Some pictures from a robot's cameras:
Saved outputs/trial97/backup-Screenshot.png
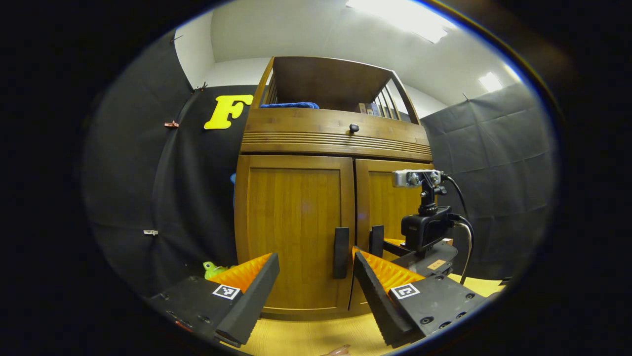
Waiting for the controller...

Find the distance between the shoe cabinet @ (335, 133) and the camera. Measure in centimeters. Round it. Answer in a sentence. From where the picture was taken, the shoe cabinet @ (335, 133) is about 39 cm away.
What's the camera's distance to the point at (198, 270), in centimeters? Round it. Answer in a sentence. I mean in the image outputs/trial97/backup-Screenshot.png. The range from the camera to the point at (198, 270) is 58 cm.
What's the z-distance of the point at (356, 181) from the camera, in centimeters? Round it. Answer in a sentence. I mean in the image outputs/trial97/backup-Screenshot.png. The z-distance from the camera to the point at (356, 181) is 37 cm.
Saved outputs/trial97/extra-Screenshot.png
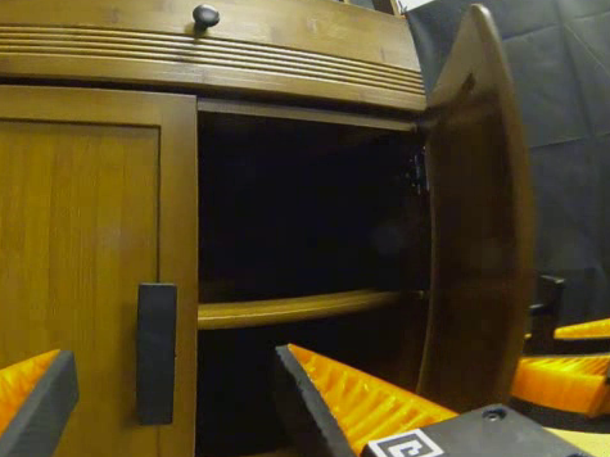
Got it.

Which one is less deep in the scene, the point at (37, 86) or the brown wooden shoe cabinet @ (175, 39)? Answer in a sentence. Between the point at (37, 86) and the brown wooden shoe cabinet @ (175, 39), the lens is nearest to the point at (37, 86).
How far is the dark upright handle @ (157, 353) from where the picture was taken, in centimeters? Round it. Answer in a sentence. The dark upright handle @ (157, 353) is at a depth of 30 cm.
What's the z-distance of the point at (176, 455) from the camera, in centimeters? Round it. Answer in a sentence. The point at (176, 455) has a depth from the camera of 33 cm.
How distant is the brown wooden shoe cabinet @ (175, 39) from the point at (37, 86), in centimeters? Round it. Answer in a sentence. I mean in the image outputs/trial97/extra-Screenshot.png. From the point at (37, 86) to the brown wooden shoe cabinet @ (175, 39) it is 14 cm.
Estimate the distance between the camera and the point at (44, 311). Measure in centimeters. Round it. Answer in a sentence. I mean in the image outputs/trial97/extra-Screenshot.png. From where the picture was taken, the point at (44, 311) is about 28 cm away.
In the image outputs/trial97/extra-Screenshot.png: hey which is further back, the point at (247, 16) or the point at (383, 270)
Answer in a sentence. Looking at the point at (247, 16) and the point at (383, 270), the one further back is the point at (383, 270).
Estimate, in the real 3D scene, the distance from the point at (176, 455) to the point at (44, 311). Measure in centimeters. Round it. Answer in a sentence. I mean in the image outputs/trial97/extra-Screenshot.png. Measured in 3D, the distance from the point at (176, 455) to the point at (44, 311) is 21 cm.
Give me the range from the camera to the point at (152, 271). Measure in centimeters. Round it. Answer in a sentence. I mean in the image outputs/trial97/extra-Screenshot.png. The z-distance from the camera to the point at (152, 271) is 32 cm.
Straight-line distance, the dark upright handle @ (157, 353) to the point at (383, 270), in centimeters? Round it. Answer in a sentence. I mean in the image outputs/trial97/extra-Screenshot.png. The dark upright handle @ (157, 353) and the point at (383, 270) are 34 cm apart.
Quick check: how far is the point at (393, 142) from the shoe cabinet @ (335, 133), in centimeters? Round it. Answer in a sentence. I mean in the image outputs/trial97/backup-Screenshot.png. The distance separating the point at (393, 142) and the shoe cabinet @ (335, 133) is roughly 17 cm.
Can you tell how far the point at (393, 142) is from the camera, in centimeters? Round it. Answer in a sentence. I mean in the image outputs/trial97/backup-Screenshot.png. The point at (393, 142) lies at roughly 40 cm from the camera.
